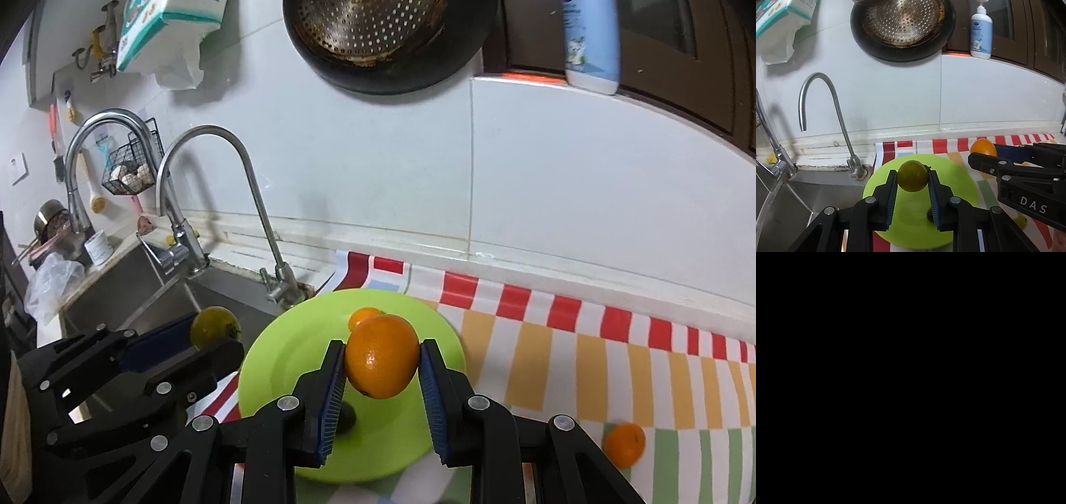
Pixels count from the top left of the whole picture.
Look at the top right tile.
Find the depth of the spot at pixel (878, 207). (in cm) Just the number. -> 6.8
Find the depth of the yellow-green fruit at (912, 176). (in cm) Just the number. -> 10.8
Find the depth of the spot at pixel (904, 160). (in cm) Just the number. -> 31.4
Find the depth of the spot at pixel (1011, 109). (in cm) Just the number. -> 36.2
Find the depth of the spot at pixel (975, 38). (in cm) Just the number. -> 28.1
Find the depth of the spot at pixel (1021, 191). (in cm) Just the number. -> 5.5
